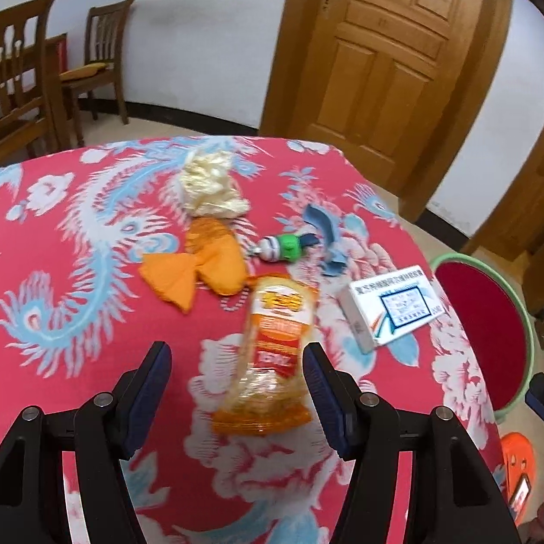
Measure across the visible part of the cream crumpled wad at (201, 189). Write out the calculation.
Physical span: about 4.1 cm
Edges: (183, 196), (232, 178)
Span in pixels = sqrt((232 - 183)^2 + (196 - 178)^2) = 52 px
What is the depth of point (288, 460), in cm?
12.2
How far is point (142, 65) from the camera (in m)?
1.20
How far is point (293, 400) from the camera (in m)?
0.13
